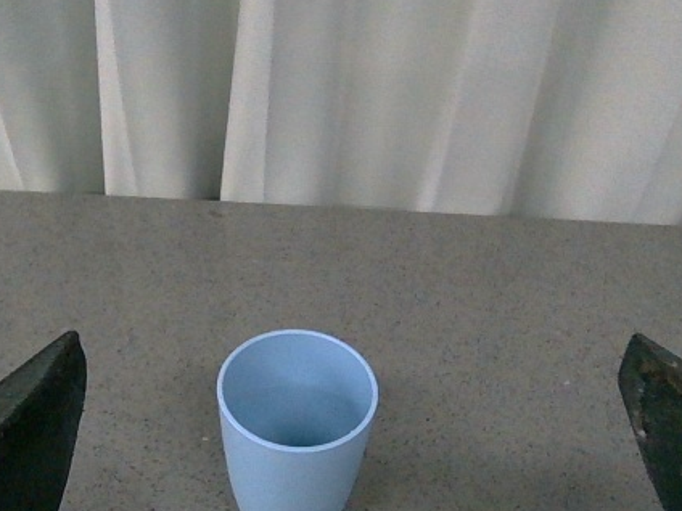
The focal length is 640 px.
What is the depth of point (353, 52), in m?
0.592
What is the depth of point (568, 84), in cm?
60.0
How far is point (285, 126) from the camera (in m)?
0.614
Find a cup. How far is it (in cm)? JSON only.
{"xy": [296, 392], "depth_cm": 36.5}
